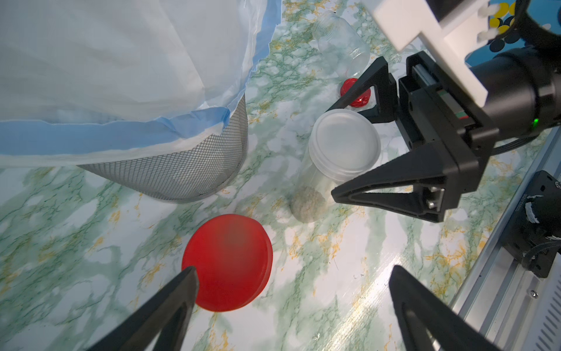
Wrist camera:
Prompt: Which side of the red lid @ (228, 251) is its far side from the gripper, left or right, as the camera sees it?
A: left
B: right
Response: A

Prompt: As a shutter curtain closes across the frame starting from the right, which is hidden last, the red lid or the jar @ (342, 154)?
A: the jar
B: the red lid
Response: B

Prompt: Taking image rows numbered from the top, is the row of the jar minus the row of the red lid positive or negative?
A: positive
B: negative
Response: B

Prompt: To grab the jar, should the operator jog the gripper to the left or right, as seen in the camera image?
A: right
B: left
Response: A

